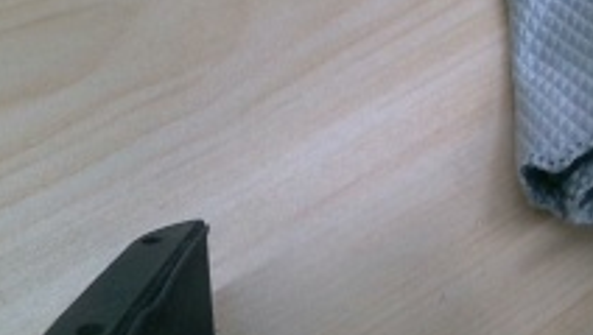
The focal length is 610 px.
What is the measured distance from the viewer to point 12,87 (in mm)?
135

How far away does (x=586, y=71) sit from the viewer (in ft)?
0.414

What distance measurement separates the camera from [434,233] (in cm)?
12.9

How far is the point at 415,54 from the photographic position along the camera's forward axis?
14.6cm

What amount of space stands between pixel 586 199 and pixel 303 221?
0.059 metres

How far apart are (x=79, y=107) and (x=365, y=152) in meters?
0.062

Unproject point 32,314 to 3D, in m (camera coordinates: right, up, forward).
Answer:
(-0.050, -0.028, 0.118)

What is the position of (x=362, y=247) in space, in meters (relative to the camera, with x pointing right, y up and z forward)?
(0.014, -0.017, 0.127)

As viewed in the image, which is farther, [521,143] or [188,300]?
[521,143]

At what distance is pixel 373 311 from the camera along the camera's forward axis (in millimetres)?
122

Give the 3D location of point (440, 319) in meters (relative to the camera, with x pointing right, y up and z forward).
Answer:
(0.030, -0.032, 0.122)

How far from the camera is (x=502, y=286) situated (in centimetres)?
12.6

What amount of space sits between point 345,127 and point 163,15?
0.049 m

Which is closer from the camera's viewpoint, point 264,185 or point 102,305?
point 102,305

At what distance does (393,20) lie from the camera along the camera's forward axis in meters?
0.149

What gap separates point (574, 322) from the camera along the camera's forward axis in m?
0.124

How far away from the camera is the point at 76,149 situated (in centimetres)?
13.1

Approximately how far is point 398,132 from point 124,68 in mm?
62

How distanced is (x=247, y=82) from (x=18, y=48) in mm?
49

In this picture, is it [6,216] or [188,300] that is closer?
[188,300]

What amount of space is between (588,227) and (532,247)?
0.049 feet
